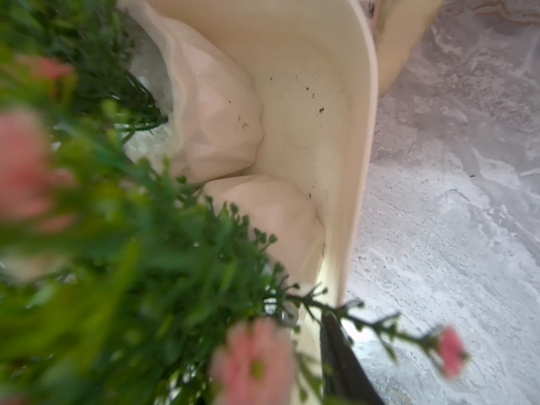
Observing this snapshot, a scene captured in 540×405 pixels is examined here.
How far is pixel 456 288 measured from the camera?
14.4cm

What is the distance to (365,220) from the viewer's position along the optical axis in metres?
0.155

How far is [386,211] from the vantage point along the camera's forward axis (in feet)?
0.492

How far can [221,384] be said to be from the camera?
0.207 ft

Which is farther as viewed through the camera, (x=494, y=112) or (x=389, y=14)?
(x=494, y=112)

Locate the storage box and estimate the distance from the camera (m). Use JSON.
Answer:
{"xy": [314, 88], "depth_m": 0.149}

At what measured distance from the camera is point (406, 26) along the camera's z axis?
2.43 inches

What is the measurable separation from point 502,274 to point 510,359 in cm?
5.7

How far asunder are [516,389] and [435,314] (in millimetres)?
69

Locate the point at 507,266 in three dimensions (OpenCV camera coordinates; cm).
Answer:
(15.1, 3.8, 13.2)

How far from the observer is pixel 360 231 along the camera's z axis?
0.517 feet

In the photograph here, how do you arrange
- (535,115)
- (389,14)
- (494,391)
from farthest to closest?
(494,391)
(535,115)
(389,14)

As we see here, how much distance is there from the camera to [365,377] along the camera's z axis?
0.063 metres

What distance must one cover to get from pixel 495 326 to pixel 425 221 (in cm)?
8.0

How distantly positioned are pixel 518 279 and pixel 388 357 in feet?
0.325

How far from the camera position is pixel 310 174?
6.27 inches

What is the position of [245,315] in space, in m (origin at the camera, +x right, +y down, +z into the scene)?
(-0.008, 0.036, 0.080)

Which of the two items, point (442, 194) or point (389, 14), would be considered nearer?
point (389, 14)
